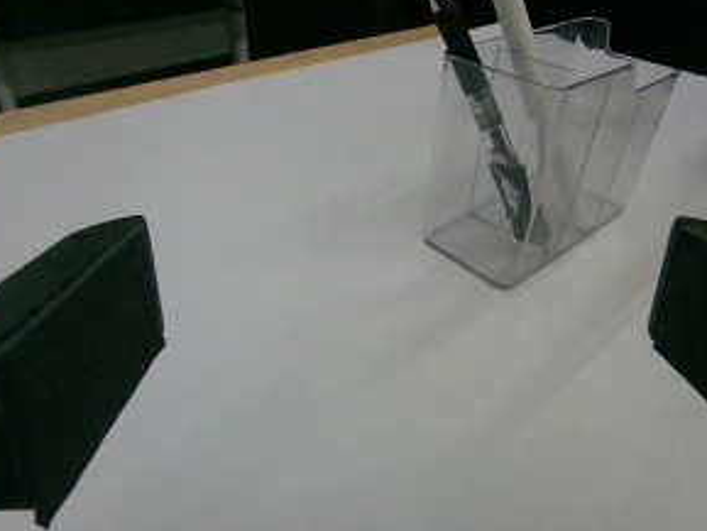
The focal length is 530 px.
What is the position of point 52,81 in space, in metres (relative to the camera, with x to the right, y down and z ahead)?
(-0.891, -0.544, 1.570)

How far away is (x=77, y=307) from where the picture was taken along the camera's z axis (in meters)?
0.07

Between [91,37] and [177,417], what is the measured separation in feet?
5.65

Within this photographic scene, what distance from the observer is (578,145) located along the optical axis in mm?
229

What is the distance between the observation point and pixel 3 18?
152.9 cm

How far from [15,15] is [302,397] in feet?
6.09

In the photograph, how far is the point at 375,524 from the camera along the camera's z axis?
0.553 ft

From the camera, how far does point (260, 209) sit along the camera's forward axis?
1.040 ft

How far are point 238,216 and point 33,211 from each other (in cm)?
11.8

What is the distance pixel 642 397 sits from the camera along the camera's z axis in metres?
0.21

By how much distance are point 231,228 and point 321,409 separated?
13.5 cm

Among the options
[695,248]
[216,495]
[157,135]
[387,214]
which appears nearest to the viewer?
[695,248]

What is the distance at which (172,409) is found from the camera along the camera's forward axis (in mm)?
202

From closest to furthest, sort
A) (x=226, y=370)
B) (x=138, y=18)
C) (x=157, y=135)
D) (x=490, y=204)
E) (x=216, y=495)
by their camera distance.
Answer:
(x=216, y=495) → (x=226, y=370) → (x=490, y=204) → (x=157, y=135) → (x=138, y=18)

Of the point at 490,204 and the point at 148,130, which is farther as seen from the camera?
the point at 148,130

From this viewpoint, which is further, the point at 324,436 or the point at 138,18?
the point at 138,18

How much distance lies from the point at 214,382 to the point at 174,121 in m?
0.27

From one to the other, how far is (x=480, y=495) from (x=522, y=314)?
0.315 feet

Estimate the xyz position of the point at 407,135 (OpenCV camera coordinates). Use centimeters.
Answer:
(4.1, -10.0, 40.5)

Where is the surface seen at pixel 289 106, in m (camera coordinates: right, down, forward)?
(-0.054, -0.134, 0.447)

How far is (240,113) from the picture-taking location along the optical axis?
431 mm

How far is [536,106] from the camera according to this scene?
20.7 centimetres

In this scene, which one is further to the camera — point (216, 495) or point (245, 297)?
point (245, 297)
